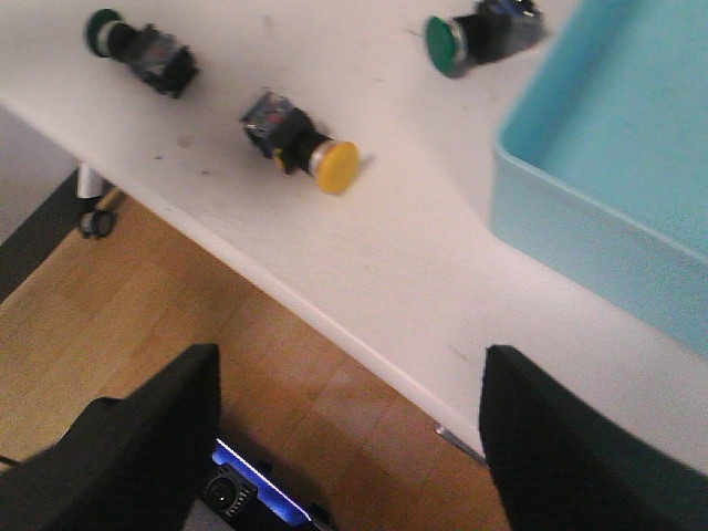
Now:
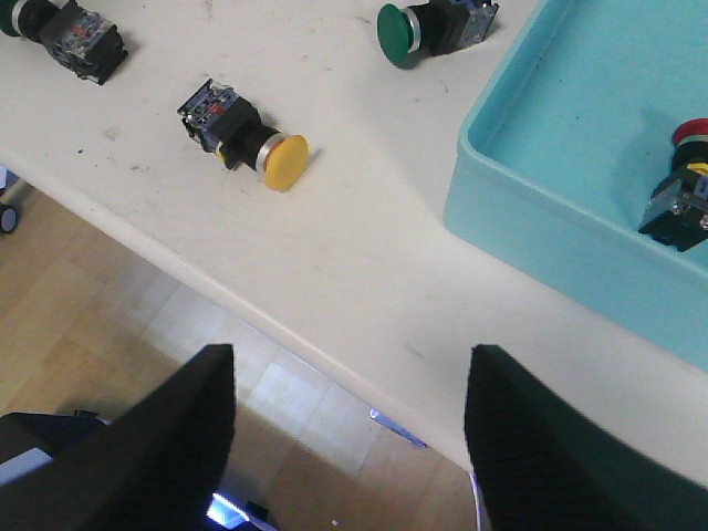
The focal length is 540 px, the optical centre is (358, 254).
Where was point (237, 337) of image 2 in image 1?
[306, 343]
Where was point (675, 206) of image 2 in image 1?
out of view
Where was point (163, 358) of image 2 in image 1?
[238, 358]
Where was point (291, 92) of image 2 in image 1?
[345, 102]
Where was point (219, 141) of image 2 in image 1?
[278, 148]
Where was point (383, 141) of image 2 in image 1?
[430, 147]
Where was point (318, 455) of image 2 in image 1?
[379, 461]
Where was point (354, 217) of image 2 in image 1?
[398, 219]
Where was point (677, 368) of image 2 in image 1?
out of view
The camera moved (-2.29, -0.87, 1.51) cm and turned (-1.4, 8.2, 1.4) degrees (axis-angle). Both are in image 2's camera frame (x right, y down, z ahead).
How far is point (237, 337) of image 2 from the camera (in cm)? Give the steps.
Same point in image 1: (306, 343)
Lens distortion: small
Without the rotation = (306, 343) rotated by (1.4, -8.2, -1.4) degrees = (229, 334)
Shift in x = 229 - 237 = -8 px, too small to triangulate
Estimated depth: about 105.3 cm
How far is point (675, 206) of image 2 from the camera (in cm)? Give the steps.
Same point in image 1: out of view, so can't triangulate
Estimated depth: about 31.6 cm
